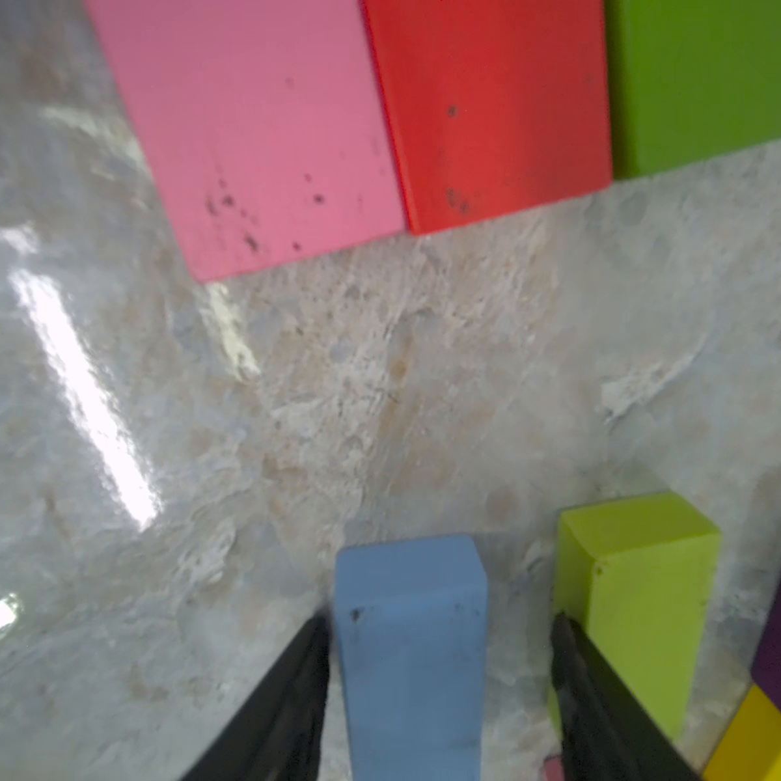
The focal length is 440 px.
Q1. State the lateral offset of the blue block with respect to the gripper tips. Give it in centimeters.
A1. Just about 0.7 centimetres left.

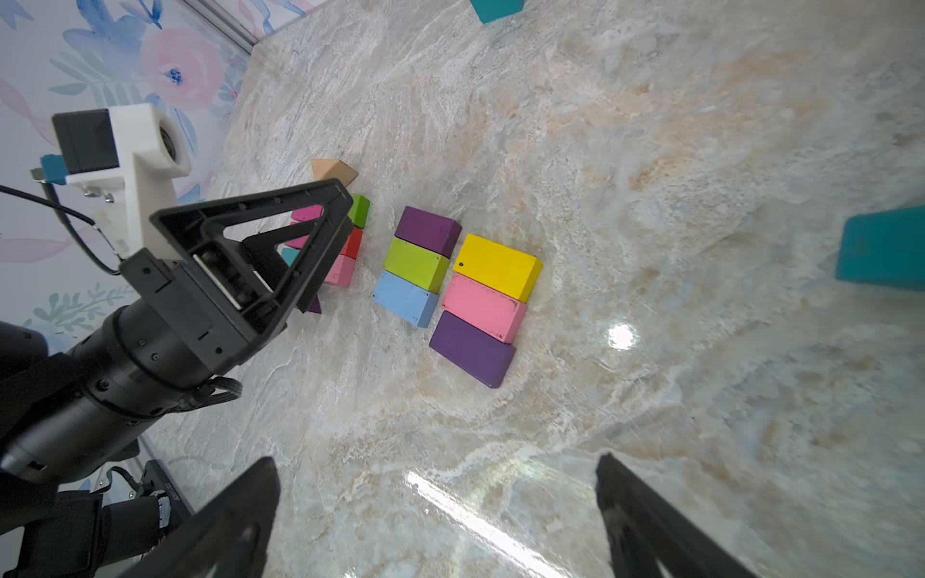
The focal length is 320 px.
Q2. State the lateral offset of the blocks at (x=495, y=266) with respect to the gripper tips. Give it in centimeters.
A2. Just about 3.7 centimetres right.

